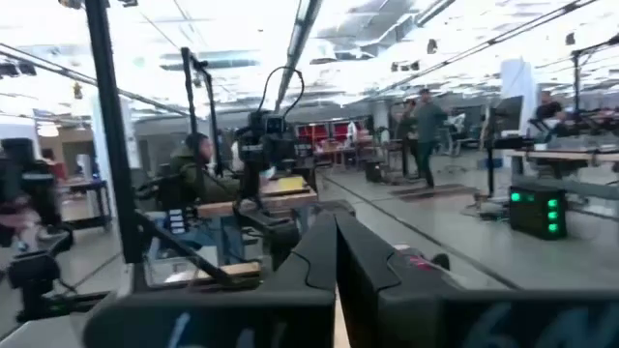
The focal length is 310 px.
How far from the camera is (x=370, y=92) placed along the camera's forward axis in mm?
4934

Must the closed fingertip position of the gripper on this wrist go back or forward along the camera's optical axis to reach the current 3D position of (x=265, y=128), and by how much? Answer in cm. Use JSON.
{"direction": "forward", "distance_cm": 66.4}

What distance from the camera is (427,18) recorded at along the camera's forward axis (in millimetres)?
4209

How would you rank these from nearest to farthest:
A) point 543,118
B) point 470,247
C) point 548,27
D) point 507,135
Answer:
1. point 470,247
2. point 543,118
3. point 507,135
4. point 548,27

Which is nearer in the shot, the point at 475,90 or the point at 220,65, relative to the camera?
the point at 220,65

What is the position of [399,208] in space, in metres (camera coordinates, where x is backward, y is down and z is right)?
(-4.240, 0.484, 1.234)

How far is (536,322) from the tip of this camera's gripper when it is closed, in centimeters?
7.6

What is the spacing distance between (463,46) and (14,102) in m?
6.080

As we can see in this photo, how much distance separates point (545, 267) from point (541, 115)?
1.718 m

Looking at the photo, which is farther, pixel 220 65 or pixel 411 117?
pixel 411 117

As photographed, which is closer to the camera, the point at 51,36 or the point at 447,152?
the point at 51,36

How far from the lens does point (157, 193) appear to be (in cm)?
190.0

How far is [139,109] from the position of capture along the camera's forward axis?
429.4cm

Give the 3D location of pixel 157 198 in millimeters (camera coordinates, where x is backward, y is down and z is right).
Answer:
(-1924, 162, -926)

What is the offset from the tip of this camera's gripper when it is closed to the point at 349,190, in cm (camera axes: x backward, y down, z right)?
(-498.2, 28.1, 65.7)

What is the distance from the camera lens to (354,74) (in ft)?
15.780

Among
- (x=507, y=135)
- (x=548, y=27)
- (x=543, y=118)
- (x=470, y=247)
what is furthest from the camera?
(x=548, y=27)

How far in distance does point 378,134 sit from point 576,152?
103.25 inches

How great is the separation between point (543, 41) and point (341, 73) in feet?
9.424

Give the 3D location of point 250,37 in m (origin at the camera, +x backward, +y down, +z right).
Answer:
(-4.408, -1.897, -0.817)

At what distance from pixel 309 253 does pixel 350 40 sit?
5.012 m

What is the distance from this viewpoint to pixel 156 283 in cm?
80.0

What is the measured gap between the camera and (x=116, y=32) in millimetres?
3925

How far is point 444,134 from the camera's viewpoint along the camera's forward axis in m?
4.931

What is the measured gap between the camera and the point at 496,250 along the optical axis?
9.102 ft

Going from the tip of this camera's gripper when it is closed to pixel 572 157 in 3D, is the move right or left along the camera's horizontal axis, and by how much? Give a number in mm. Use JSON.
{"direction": "right", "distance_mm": 2349}

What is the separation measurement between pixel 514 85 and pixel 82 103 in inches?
219.54
